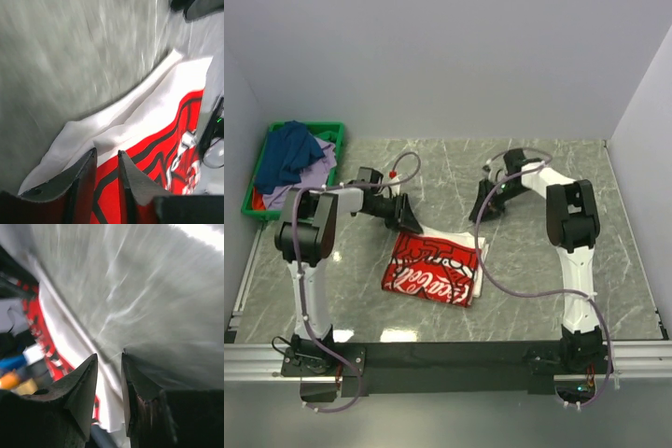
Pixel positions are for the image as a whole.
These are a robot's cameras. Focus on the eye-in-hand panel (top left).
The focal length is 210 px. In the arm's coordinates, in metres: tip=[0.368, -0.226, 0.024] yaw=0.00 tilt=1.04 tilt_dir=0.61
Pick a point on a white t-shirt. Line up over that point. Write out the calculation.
White t-shirt: pixel (152, 128)
Where the gripper would land: (97, 150)
Gap right in the image ≈ 0.075 m
Gap up in the image ≈ -0.003 m
Image right, in the arm's axes = (cos(yaw), sin(yaw)) = (cos(0.00), sin(0.00)) = (1.000, 0.000)
Image up, in the arm's axes = (-sin(yaw), cos(yaw)) = (0.000, 1.000)
Move = gap right × image right + gap up × image up = 0.075 × (1.000, 0.000) + (-0.003) × (0.000, 1.000) = (0.075, -0.003) m
New position = tip + move = (0.368, -0.226) + (0.075, -0.003) = (0.443, -0.229) m
Distance to move = √(0.075² + (-0.003)²) = 0.075 m
Lined up before moving (within 0.02 m)? 0.075 ≥ 0.02, so no
